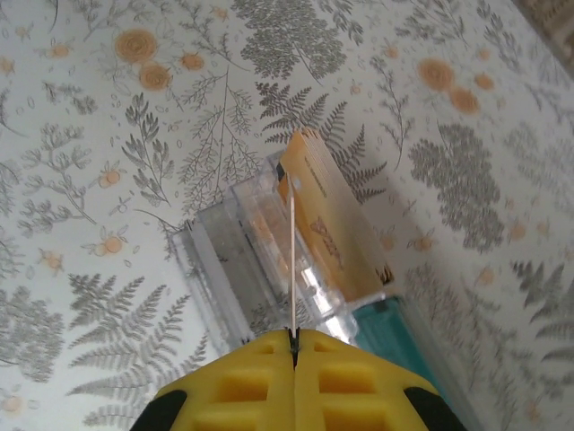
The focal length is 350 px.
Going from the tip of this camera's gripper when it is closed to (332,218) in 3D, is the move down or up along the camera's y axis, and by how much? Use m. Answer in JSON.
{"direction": "up", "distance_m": 0.034}

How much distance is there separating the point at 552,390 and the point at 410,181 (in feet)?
0.679

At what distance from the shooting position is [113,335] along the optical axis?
25.5cm

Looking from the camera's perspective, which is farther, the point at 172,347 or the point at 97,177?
the point at 97,177

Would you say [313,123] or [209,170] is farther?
[313,123]

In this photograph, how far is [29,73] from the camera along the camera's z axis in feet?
1.016

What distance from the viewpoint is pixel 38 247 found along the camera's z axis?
10.50 inches

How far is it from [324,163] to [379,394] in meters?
0.135

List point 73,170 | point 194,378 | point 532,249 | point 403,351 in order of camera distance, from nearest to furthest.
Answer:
point 194,378, point 403,351, point 73,170, point 532,249

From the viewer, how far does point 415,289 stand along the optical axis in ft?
0.967

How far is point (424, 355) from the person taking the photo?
160 mm

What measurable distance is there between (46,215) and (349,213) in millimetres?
244

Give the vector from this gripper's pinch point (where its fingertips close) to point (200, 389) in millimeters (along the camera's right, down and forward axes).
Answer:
(-17, -4, -31)

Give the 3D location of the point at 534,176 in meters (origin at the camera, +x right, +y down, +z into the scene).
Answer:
(0.245, -0.039, 0.346)

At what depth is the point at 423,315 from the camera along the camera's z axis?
289 mm

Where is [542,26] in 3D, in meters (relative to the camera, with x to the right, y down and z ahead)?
(0.311, -0.232, 0.426)

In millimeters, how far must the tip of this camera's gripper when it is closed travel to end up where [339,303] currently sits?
116

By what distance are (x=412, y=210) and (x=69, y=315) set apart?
0.291m

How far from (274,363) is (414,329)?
112 mm

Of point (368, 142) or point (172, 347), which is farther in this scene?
point (368, 142)

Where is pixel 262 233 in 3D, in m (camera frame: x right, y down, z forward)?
(-0.023, 0.015, 0.293)

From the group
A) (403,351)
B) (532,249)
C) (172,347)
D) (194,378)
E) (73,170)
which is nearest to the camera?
(194,378)

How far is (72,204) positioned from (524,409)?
39.8 centimetres

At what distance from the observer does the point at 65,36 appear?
326 mm

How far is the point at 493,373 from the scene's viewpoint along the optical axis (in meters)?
0.282

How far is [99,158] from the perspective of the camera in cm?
29.4

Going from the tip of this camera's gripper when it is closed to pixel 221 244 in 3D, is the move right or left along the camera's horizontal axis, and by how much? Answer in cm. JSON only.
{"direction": "left", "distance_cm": 5.6}
